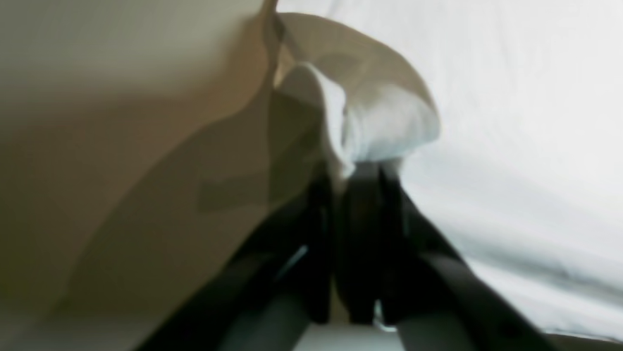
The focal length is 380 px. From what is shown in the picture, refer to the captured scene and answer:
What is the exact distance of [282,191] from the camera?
0.633ft

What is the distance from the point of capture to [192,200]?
17.7cm

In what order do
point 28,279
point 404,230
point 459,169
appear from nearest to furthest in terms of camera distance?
point 404,230, point 28,279, point 459,169

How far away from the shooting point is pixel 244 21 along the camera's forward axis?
0.212m

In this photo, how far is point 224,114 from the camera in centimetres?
19.4

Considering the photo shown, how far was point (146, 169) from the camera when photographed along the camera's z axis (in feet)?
0.573

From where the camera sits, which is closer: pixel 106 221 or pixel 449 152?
pixel 106 221

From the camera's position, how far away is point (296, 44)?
217mm

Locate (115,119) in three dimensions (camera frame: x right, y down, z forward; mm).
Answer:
(-83, -23, 176)

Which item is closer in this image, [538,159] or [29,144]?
[29,144]

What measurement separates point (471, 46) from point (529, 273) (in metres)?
0.160

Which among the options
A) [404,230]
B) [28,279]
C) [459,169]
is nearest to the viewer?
[404,230]

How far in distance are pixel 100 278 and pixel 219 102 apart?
0.094 meters

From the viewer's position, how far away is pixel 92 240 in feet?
0.525

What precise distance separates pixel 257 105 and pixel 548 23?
0.268 m

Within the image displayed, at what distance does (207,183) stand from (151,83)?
5.1cm

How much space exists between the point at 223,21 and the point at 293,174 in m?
0.086

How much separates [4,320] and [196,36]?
14.2 centimetres

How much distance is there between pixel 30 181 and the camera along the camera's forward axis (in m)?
0.158

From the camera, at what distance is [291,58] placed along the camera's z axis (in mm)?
212

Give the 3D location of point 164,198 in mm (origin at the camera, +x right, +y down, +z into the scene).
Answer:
(-63, 10, 174)

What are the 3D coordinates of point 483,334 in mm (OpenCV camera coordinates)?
(28, 26, 57)

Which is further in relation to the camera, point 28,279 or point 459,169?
point 459,169
